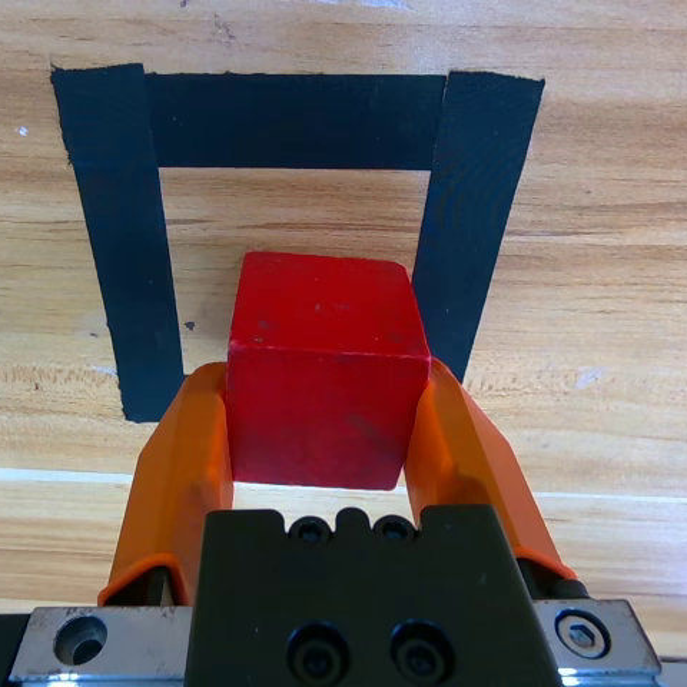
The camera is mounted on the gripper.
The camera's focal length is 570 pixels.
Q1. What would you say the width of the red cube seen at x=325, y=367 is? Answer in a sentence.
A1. That'd be about 41 millimetres.

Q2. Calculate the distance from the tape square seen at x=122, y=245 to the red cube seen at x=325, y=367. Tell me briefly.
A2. roughly 64 millimetres

